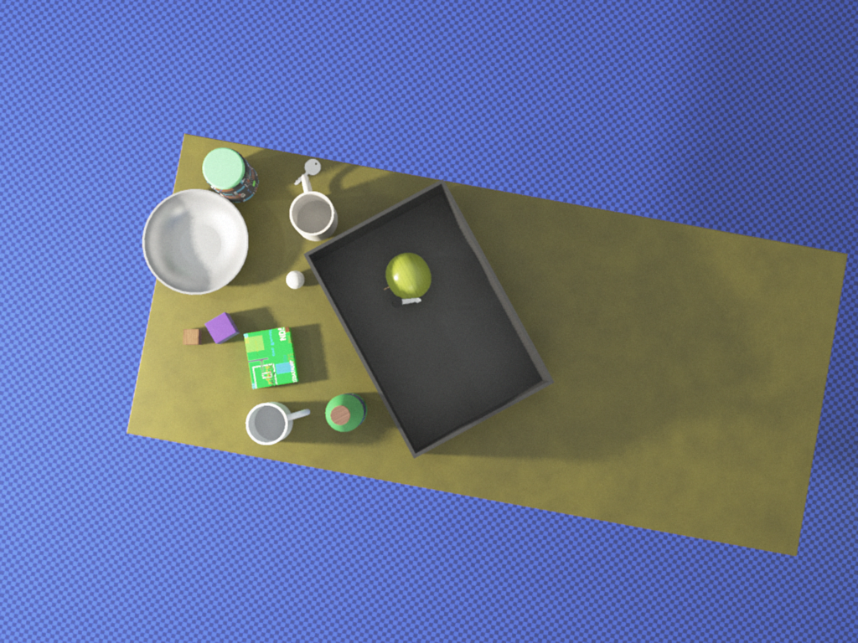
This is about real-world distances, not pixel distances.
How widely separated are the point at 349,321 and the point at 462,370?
0.701ft

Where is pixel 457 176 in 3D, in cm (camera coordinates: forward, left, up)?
(288.8, -7.0, 35.1)

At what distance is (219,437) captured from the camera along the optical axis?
2.068 m

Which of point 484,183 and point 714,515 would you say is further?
point 484,183

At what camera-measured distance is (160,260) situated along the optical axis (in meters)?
2.060

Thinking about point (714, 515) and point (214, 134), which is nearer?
point (714, 515)

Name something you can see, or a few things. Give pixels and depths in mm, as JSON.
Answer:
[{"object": "cube", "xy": [222, 328], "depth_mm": 2036}, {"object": "mug", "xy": [271, 422], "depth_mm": 2065}]

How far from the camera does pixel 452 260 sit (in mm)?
2077

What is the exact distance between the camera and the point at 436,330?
81.58 inches

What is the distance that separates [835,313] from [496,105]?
3.627 ft

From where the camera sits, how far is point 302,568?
2851 millimetres

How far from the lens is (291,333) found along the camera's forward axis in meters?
2.065

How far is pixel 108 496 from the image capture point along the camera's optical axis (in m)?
2.858

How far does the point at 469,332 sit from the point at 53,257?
4.193 feet

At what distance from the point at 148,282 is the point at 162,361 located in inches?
33.41

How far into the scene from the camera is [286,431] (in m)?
1.991

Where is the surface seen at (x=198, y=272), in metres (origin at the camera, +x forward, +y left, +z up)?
(2.074, 0.398, 0.085)
